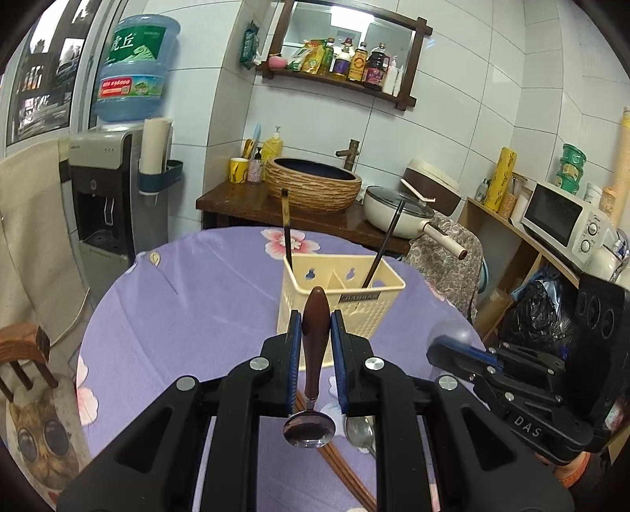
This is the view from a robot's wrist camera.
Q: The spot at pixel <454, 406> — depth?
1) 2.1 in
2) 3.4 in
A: 1
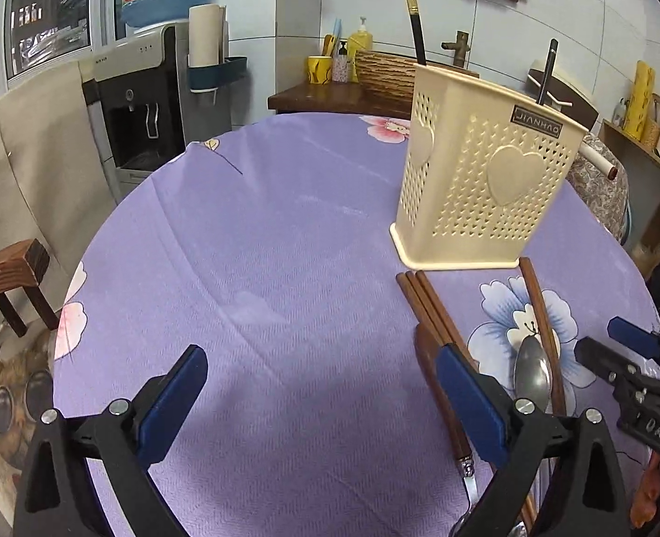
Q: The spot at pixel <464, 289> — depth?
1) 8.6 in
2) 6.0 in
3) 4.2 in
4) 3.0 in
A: 1
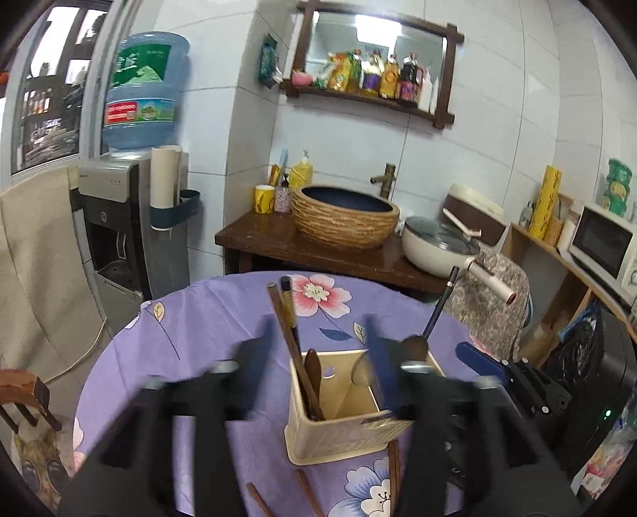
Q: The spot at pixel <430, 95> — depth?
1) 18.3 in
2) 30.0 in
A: 2
